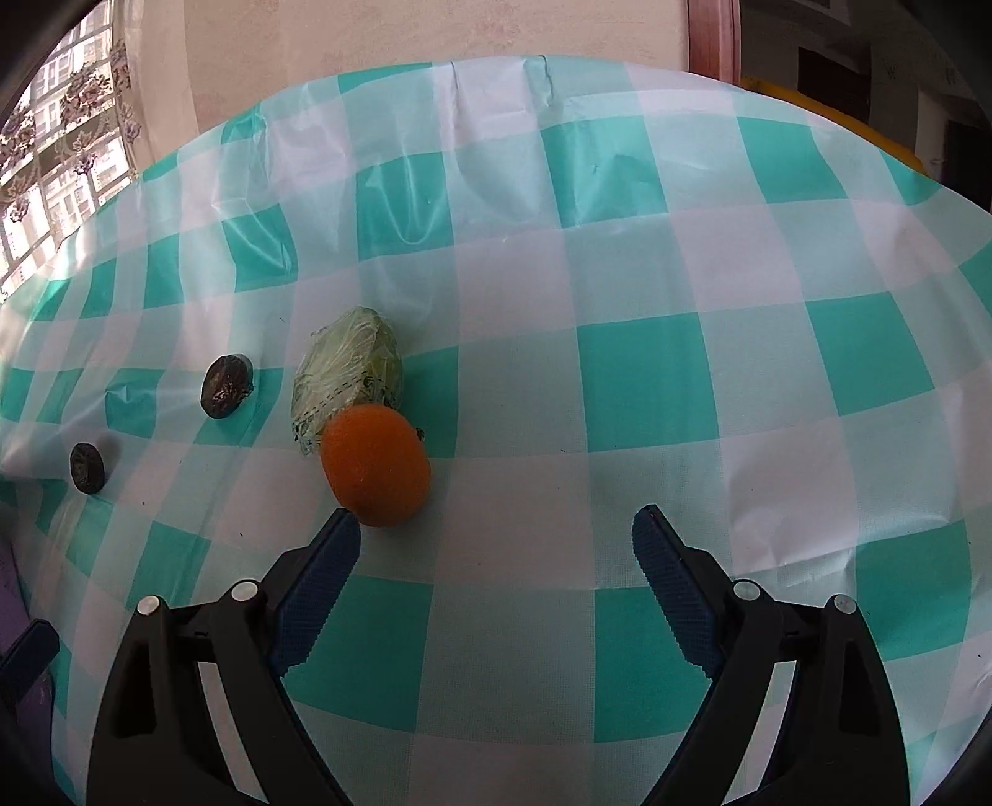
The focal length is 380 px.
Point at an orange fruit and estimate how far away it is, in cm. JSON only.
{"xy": [373, 457], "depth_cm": 11.8}
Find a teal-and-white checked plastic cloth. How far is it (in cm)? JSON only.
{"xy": [642, 286], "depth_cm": 15.8}
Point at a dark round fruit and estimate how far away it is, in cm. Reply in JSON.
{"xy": [229, 376], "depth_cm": 17.6}
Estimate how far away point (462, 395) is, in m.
0.17
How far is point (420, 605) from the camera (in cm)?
11.9
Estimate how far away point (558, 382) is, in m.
0.16
